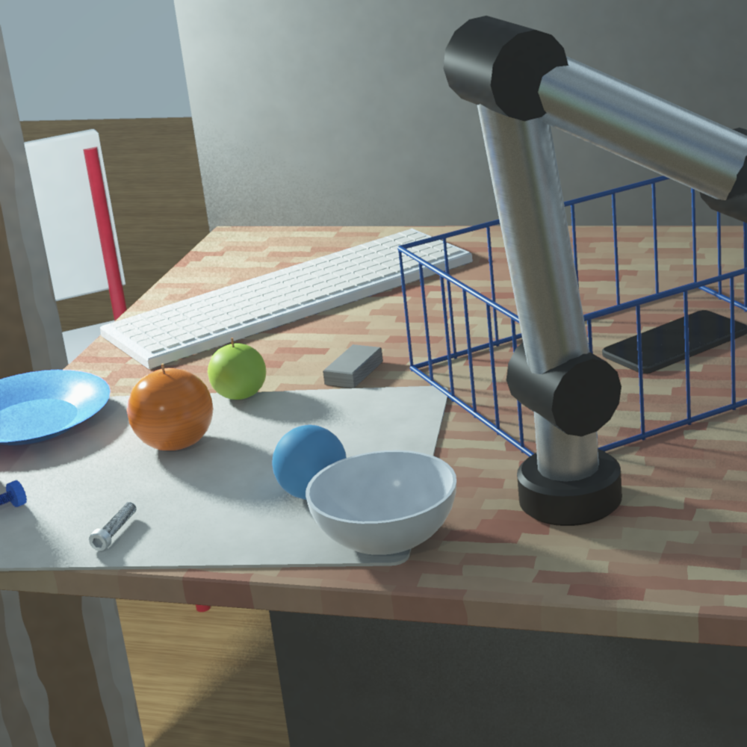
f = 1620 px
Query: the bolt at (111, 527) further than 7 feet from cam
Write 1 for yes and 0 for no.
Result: 0
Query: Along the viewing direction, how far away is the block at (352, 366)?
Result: 5.5 feet
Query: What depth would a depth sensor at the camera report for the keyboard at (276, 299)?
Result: 6.1 feet
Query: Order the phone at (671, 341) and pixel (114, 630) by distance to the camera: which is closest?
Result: the phone at (671, 341)
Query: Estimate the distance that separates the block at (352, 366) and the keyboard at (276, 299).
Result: 0.8 feet
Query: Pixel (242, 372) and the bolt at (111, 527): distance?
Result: 0.9 feet
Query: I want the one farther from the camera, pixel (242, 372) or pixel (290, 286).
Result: pixel (290, 286)
